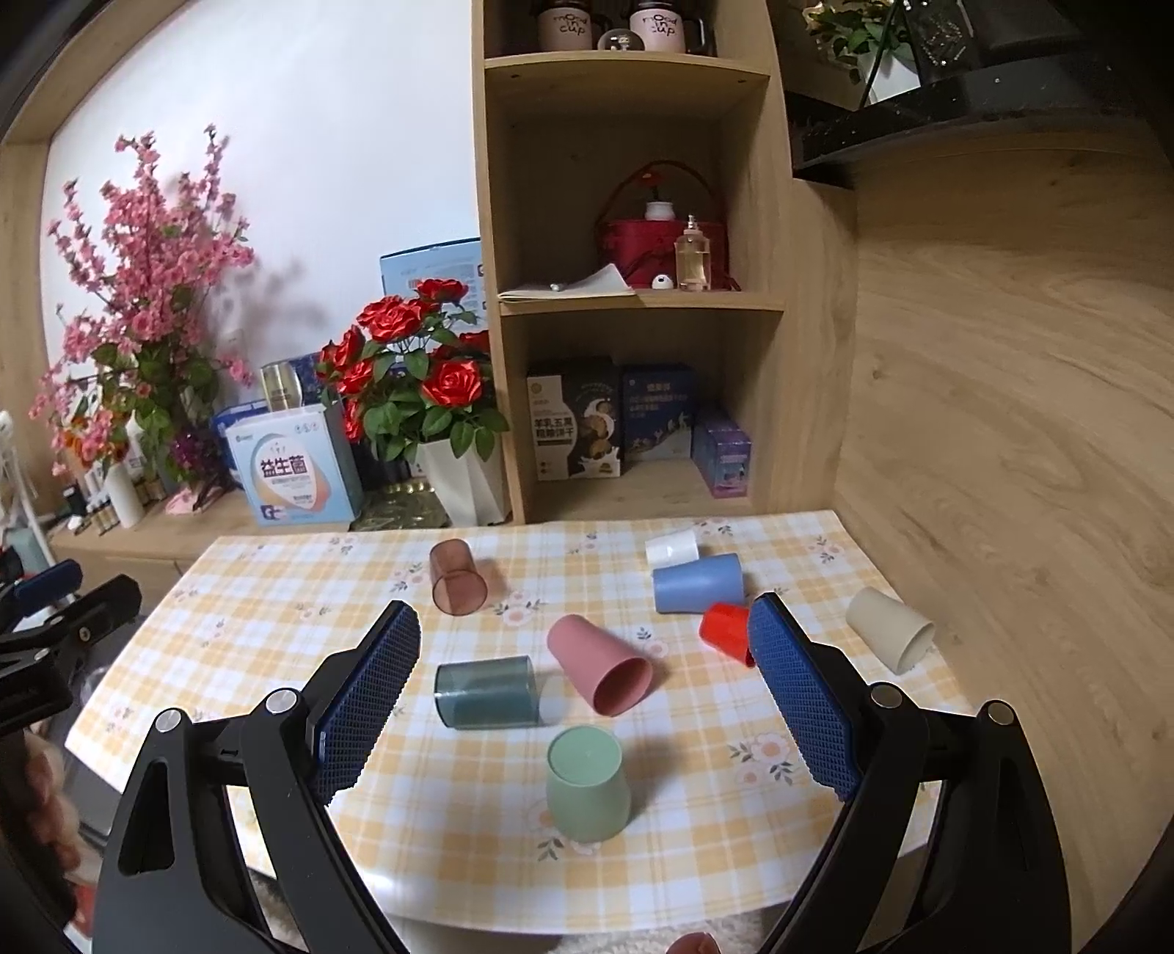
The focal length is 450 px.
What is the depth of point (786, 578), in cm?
57.5
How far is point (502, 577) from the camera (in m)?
0.623
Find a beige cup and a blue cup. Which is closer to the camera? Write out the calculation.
Beige cup: at (894, 630), depth ≈ 38.9 cm
Blue cup: at (690, 588), depth ≈ 50.7 cm
Depths: 38.9 < 50.7
Closer to the camera: beige cup
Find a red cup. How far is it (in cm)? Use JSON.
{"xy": [723, 624], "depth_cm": 45.2}
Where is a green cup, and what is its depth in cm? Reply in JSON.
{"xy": [588, 796], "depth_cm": 25.6}
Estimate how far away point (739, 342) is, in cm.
77.8
